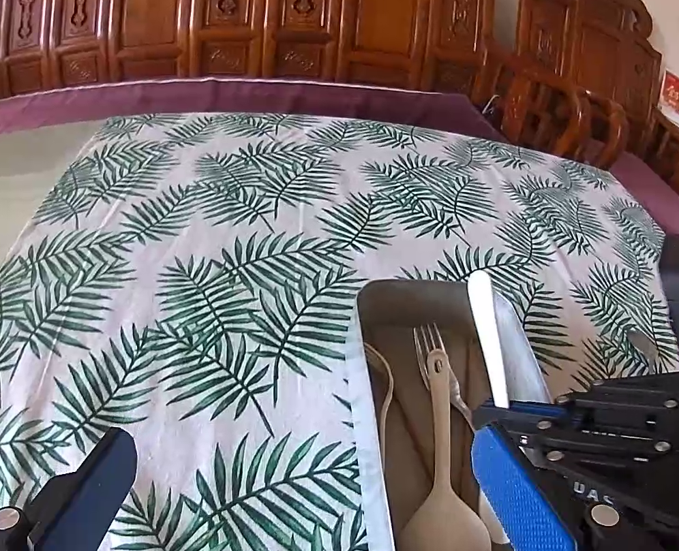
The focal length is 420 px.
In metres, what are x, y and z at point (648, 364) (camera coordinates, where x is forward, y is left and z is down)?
(0.351, -0.332, 0.084)

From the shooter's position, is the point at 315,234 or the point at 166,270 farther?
the point at 315,234

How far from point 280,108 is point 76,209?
0.65m

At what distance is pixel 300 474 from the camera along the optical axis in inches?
9.21

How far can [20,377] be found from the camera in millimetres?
240

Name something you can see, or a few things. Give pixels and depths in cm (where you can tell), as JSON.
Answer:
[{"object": "leaf-print cloth", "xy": [204, 270], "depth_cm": 35.1}, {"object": "beige spoon", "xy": [443, 502], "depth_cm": 20.9}, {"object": "white tray", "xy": [371, 393]}, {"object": "fork", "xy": [429, 342], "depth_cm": 31.1}]

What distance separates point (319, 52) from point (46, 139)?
0.86m

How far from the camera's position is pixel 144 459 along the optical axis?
222 millimetres

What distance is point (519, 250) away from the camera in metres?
0.45

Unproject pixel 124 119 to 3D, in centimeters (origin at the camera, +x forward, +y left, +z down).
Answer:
(57.4, 33.5, -25.7)

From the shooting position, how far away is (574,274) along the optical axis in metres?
0.44

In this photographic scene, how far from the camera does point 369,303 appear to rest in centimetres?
28.9

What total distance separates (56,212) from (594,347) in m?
0.58

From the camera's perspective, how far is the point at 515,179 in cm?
59.2

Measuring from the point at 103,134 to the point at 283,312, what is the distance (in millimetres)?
441

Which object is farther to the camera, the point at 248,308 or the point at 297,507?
the point at 248,308

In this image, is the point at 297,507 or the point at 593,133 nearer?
the point at 297,507

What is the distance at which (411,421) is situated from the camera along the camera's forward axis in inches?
10.68
